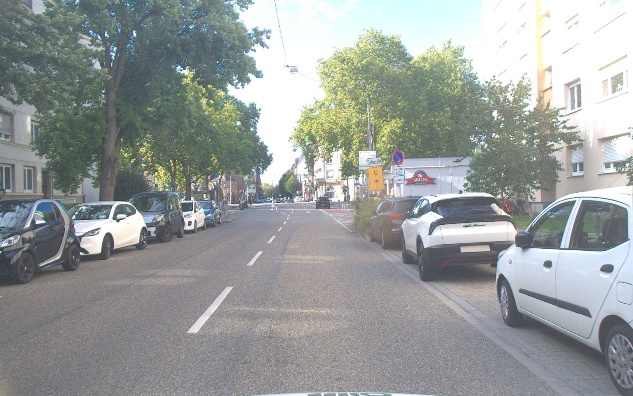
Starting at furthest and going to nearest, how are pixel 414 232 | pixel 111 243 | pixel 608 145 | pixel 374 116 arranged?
pixel 374 116
pixel 608 145
pixel 111 243
pixel 414 232

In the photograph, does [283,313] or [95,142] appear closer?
[283,313]

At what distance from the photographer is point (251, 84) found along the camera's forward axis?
29.0 meters

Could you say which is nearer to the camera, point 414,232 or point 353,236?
point 414,232

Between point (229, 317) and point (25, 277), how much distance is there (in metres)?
5.19

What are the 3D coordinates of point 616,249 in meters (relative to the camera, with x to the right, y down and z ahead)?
(2.39, 0.43, 4.31)

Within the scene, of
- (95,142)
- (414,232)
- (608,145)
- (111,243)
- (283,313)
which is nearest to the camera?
(283,313)

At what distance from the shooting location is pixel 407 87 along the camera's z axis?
172ft

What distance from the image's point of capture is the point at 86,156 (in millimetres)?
27272

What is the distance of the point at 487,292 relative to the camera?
865 cm

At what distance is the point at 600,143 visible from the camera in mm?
21871

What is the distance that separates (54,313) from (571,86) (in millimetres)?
24036

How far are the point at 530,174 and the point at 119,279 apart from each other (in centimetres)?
1745

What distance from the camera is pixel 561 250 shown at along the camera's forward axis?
520cm

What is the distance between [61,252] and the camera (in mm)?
11118

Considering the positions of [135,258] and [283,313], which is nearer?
[283,313]

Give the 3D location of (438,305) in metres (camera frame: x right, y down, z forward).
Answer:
(1.69, 1.53, 7.72)

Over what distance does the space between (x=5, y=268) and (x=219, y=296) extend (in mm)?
4222

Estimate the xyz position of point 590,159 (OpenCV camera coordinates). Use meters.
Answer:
(11.44, -1.42, 22.64)

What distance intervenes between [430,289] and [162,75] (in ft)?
64.4

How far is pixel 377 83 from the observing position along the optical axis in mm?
51873

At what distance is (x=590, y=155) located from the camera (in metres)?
22.7

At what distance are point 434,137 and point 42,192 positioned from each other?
36547 millimetres
